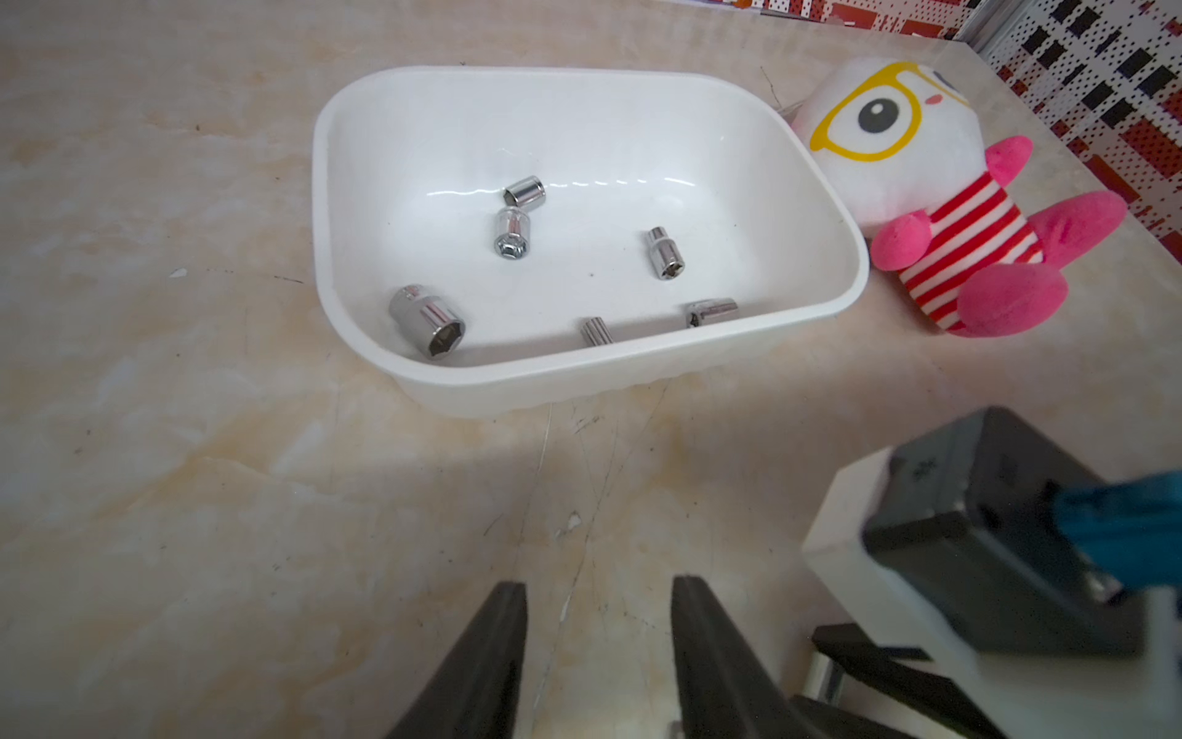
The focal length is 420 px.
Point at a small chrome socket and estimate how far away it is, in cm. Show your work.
Position in the image: (425, 316)
Opposite edges: (407, 339), (444, 302)
Apparent span = sqrt((444 - 407)^2 + (339 - 302)^2) = 52 px
True span ≈ 2.3 cm
Distance from the camera = focal length * true span / apparent span = 420 * 2.3 / 52 = 18.6 cm
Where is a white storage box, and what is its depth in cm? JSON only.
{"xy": [646, 149], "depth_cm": 27.3}
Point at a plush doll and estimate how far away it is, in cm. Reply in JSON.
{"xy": [888, 129], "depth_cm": 25.1}
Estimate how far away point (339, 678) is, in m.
0.149
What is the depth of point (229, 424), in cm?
17.9
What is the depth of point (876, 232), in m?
0.277
